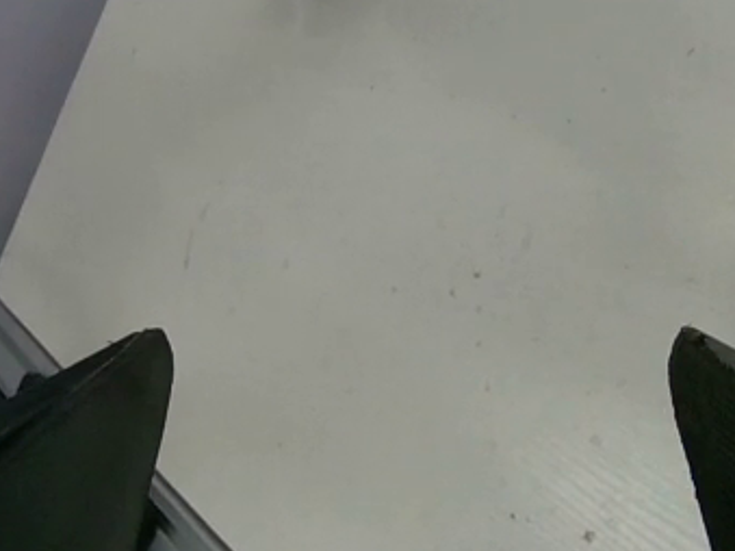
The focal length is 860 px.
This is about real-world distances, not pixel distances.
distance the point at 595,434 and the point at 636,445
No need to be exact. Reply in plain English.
The estimated distance from the point at 636,445 to the point at 595,434 is 2 cm.

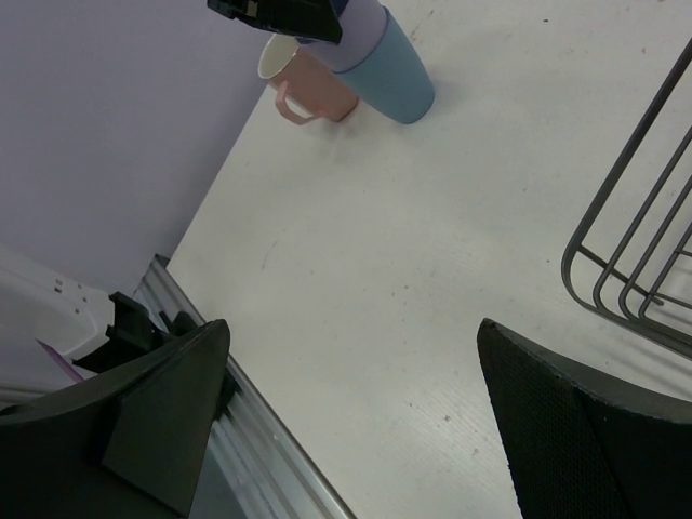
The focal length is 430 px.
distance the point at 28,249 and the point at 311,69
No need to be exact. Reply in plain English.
The estimated distance from the point at 311,69 to the point at 28,249 is 53 cm.

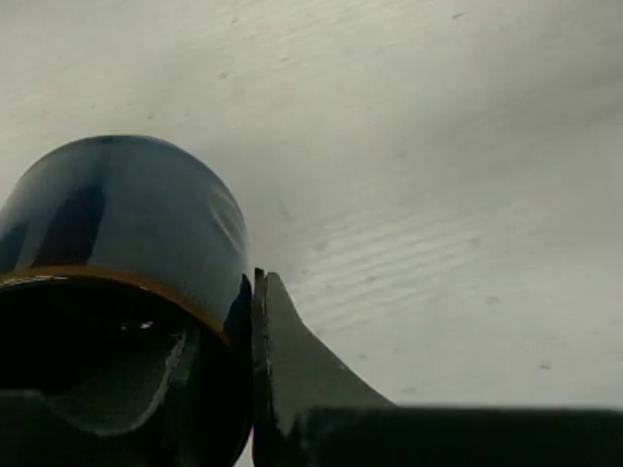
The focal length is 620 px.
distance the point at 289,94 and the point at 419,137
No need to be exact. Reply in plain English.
The estimated distance from the point at 419,137 to the point at 289,94 is 5 cm.

